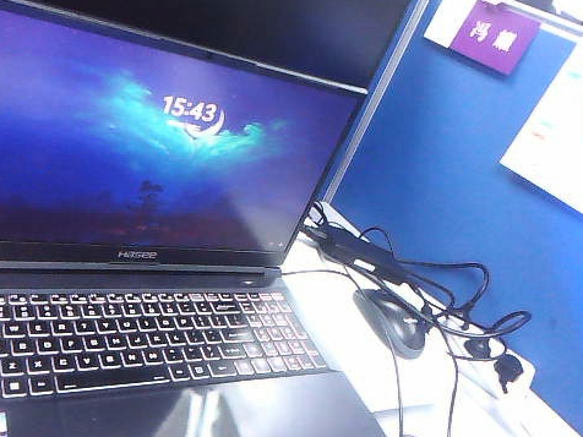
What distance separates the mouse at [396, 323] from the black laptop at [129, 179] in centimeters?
34.8 centimeters

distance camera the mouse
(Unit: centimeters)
63.5 centimeters

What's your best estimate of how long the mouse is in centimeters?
9.2 centimeters

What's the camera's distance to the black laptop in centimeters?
49.5 centimeters

